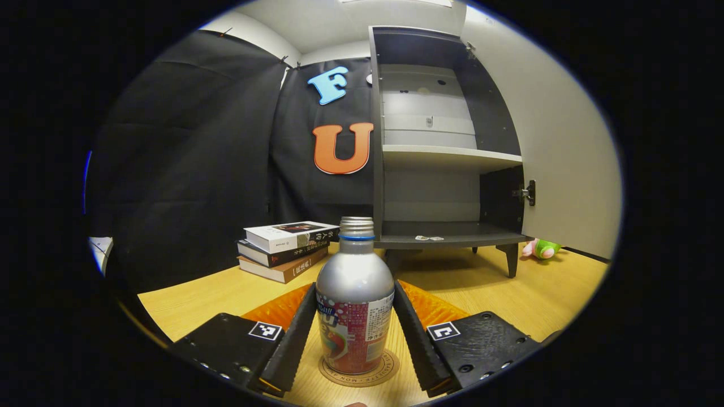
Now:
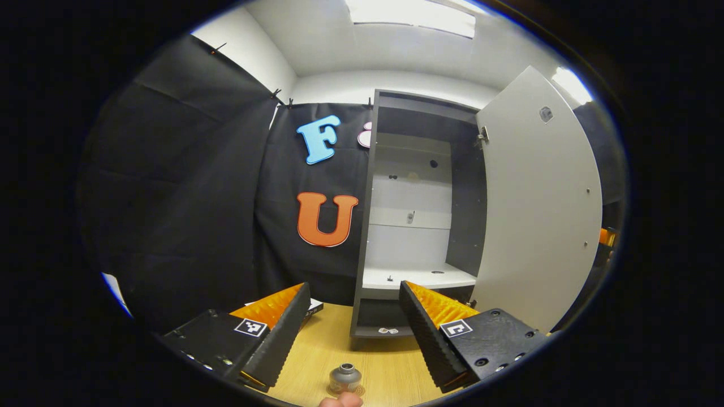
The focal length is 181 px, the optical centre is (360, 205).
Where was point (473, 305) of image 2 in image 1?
[525, 191]
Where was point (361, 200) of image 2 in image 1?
[377, 126]
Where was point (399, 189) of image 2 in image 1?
[412, 99]
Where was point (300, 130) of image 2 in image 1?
[310, 81]
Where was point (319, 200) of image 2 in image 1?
[335, 130]
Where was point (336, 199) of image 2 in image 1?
[352, 127]
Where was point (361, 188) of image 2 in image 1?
[375, 116]
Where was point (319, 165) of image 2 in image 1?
[332, 104]
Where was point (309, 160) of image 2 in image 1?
[322, 102]
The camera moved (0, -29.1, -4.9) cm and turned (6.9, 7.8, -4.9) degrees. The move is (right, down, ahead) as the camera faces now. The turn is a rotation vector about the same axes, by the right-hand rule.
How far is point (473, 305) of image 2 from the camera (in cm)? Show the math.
Match in image 1: (525, 191)
Lens distortion: too large to triangulate
Estimated depth ≈ 36.2 cm
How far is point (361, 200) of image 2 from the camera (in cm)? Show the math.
Match in image 1: (377, 126)
Lens distortion: too large to triangulate
Estimated depth ≈ 85.1 cm
